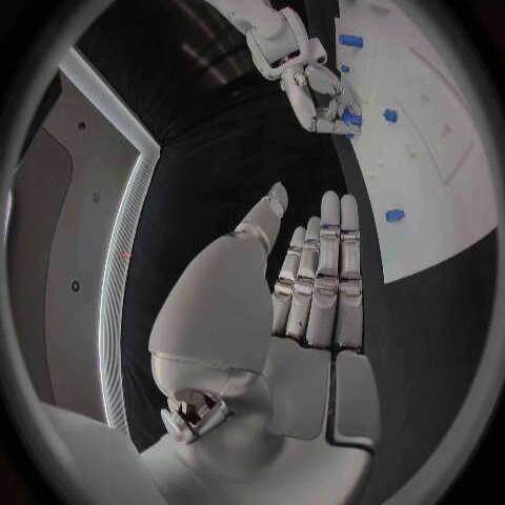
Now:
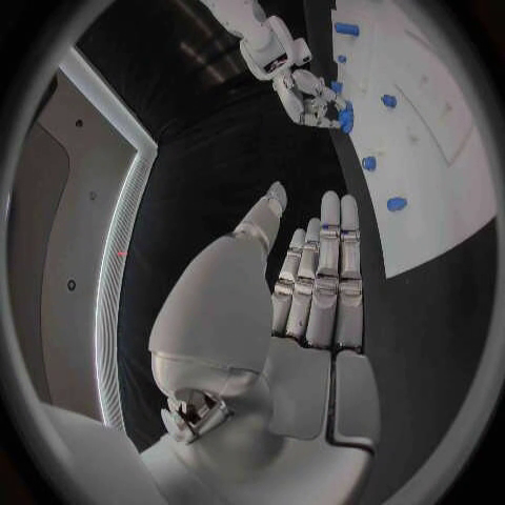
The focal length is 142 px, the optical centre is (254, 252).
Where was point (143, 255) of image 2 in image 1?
[146, 256]
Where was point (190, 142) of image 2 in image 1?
[193, 144]
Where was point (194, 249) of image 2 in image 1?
[196, 251]
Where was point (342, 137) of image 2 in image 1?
[344, 142]
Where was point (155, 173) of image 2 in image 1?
[157, 174]
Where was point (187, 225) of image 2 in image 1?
[190, 227]
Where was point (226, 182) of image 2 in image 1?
[229, 185]
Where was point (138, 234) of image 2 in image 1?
[141, 235]
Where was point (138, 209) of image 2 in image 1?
[140, 211]
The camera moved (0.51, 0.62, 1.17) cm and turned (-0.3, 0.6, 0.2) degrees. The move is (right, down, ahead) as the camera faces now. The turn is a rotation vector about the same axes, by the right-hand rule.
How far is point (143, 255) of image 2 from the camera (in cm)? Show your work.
Same point in image 1: (146, 256)
Lens distortion: too large to triangulate
Depth ≈ 99.6 cm
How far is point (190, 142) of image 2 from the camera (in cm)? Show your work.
Same point in image 1: (193, 144)
Lens distortion: too large to triangulate
Depth ≈ 119.2 cm
